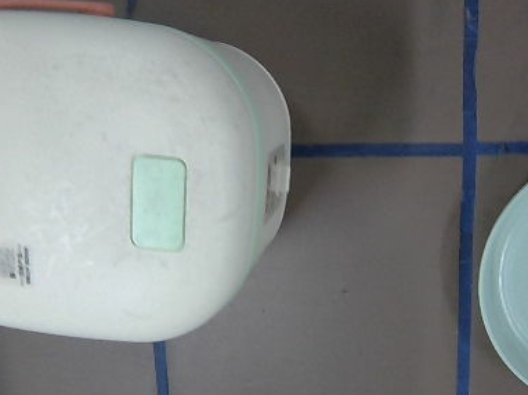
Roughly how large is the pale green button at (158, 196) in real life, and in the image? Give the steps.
Actual size ≈ 4.5 cm
Edges: (157, 249), (159, 156)
Size in the image = √((159 − 157)² + (249 − 156)²) = 93 px
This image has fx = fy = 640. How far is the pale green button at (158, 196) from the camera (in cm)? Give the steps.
Distance = focal length × actual size ÷ size in the image = 640 × 4.5 ÷ 93 = 31.0 cm
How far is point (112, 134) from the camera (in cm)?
29.7
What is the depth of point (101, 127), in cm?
29.7
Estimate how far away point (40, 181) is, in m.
0.304
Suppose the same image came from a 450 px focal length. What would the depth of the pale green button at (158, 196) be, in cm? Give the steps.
Distance = focal length × actual size ÷ size in the image = 450 × 4.5 ÷ 93 = 21.8 cm
